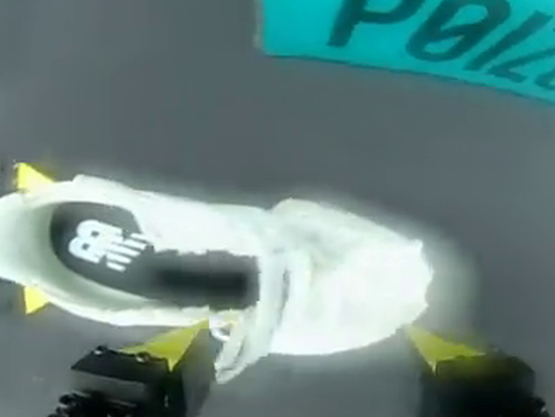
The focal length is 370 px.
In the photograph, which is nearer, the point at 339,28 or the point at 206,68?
the point at 339,28

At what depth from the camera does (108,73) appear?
0.272m

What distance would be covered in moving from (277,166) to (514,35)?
205mm

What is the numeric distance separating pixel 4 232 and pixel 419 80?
33.6 centimetres

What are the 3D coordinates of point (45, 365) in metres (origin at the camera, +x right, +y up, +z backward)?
(-0.215, -0.145, -0.263)

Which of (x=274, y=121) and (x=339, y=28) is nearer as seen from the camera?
(x=339, y=28)

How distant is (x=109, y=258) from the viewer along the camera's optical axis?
23.5 centimetres

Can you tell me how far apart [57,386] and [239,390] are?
17.3 cm

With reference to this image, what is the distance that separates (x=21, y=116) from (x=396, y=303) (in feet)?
1.136

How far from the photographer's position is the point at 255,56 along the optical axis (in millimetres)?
280

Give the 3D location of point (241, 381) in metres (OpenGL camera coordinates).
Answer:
(-0.032, -0.141, -0.274)

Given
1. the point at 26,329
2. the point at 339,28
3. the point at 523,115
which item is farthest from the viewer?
the point at 523,115

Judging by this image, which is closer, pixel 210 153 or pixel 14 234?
pixel 14 234

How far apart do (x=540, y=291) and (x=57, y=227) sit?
1.410 feet

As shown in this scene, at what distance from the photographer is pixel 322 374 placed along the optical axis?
278mm

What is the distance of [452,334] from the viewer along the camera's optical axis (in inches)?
11.22

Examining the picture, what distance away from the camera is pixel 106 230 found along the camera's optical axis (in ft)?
0.763

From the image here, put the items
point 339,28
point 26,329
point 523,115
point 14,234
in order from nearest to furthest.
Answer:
point 14,234, point 339,28, point 26,329, point 523,115

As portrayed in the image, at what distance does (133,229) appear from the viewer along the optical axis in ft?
0.774

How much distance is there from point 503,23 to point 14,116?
0.403 meters

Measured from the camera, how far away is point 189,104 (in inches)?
10.86

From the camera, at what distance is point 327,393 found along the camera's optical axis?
27.7 centimetres

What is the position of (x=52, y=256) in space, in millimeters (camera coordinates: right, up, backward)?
(-158, -35, -220)
